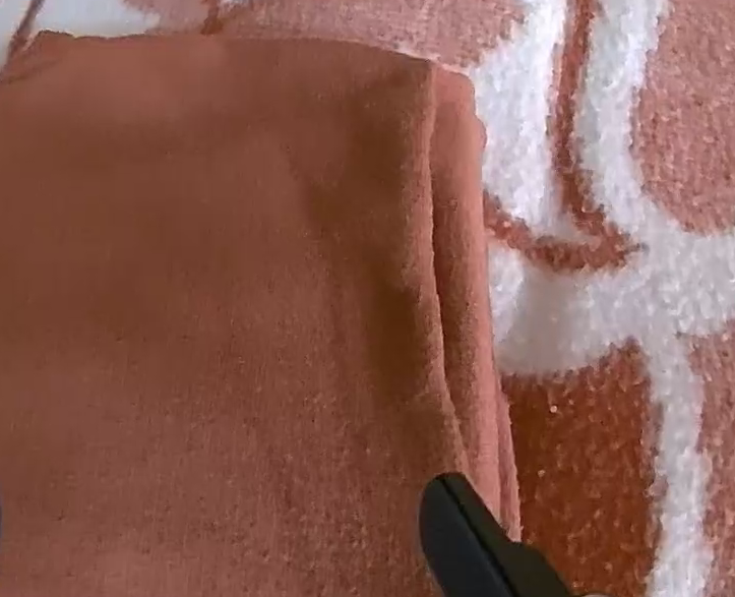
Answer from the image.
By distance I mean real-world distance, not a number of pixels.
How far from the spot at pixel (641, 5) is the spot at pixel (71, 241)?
26.7 cm
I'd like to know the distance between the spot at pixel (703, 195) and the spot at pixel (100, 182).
23.6 cm
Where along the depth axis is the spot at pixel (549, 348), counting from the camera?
21.6 cm
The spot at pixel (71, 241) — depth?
20.3 cm
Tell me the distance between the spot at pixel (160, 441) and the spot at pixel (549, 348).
13.4 cm
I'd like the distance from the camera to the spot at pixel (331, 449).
16.6 cm
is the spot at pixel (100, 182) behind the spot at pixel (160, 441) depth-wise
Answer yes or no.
yes
